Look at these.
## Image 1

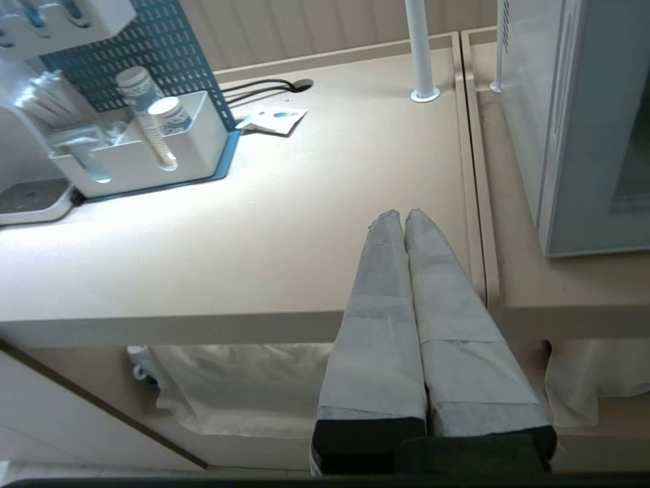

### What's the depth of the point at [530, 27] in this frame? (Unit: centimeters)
roughly 46.3 centimeters

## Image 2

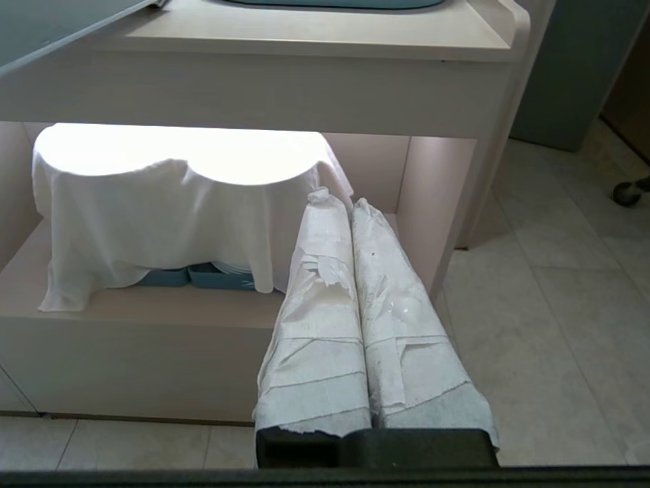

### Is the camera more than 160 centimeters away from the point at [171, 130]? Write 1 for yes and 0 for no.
0

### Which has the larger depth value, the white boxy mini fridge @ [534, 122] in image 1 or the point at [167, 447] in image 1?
the point at [167, 447] in image 1

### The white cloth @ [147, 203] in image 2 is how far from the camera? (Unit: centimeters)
roughly 75.1 centimeters

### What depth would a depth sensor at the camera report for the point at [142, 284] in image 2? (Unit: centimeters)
roughly 86.0 centimeters

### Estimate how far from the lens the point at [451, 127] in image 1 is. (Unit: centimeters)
roughly 78.7 centimeters

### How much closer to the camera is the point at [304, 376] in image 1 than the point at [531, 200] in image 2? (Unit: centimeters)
80.2 centimeters

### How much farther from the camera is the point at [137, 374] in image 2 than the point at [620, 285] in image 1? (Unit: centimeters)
43.1 centimeters

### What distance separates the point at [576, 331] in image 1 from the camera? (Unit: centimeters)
roughly 54.5 centimeters

